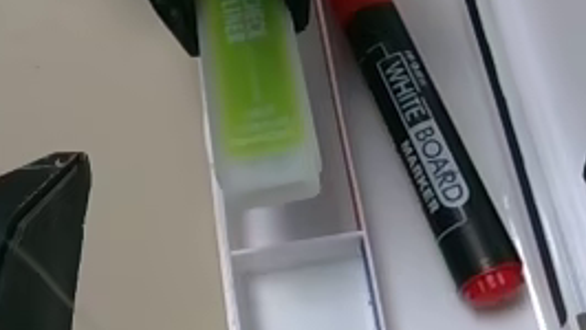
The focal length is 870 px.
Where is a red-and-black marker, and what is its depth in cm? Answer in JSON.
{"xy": [479, 254], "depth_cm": 22.4}
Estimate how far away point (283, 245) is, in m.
0.236
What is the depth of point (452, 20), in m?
0.270
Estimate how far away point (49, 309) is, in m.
0.102
